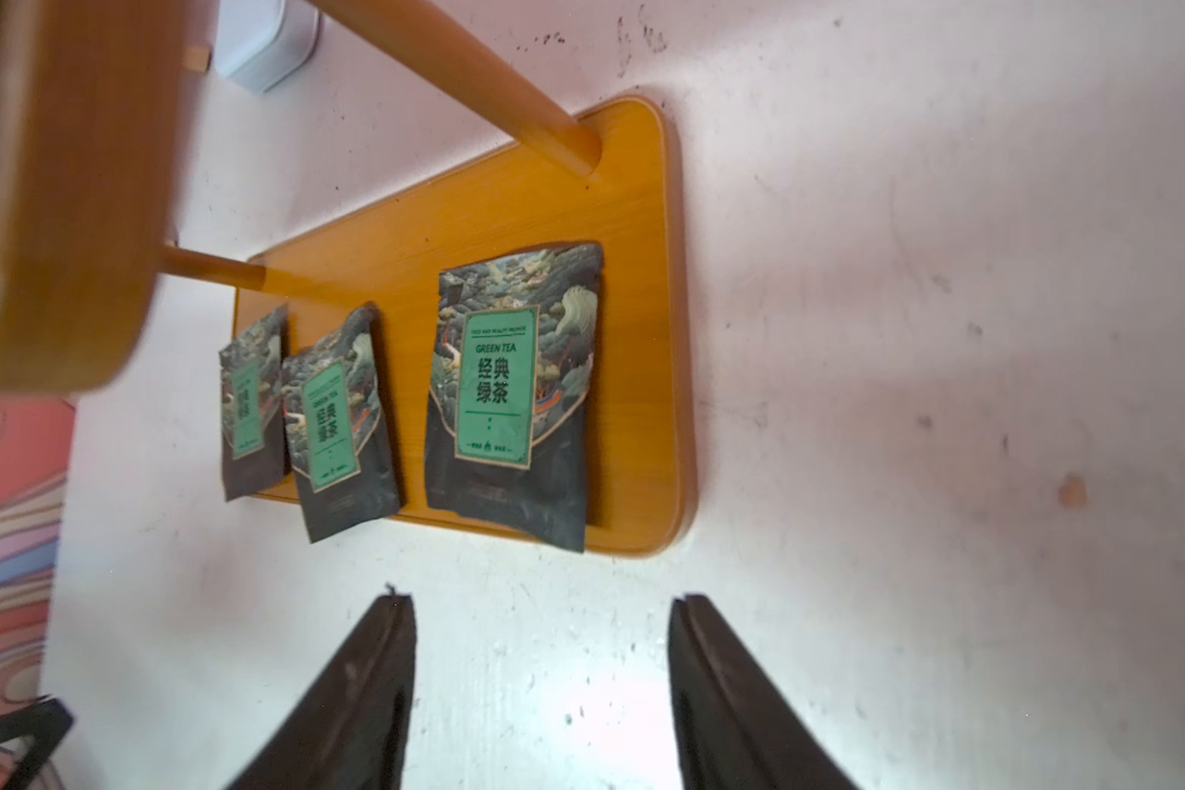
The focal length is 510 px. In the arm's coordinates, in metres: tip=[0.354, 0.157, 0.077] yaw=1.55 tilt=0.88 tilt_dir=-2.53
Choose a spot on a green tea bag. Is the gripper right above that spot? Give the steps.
Green tea bag: pixel (511, 373)
Going straight down, the gripper lands at: (685, 564)
Offset right in the picture ~ -0.052 m
Offset up in the picture ~ 0.055 m
Picture right, in the arm's axes = (cos(yaw), sin(yaw)) = (cos(1.55), sin(1.55)) = (0.021, 1.000)
Picture up, in the arm's axes = (-sin(yaw), cos(yaw)) = (-1.000, 0.021)
Move = offset right * picture right + offset up * picture up = -0.052 * (0.021, 1.000) + 0.055 * (-1.000, 0.021) = (-0.056, -0.051) m
Target = tip + move = (0.354, 0.157) + (-0.056, -0.051) = (0.298, 0.106) m
Length of the move = sqrt((-0.056)**2 + (-0.051)**2) = 0.076 m
Lined up (within 0.02 m)? 0.076 >= 0.02, so no
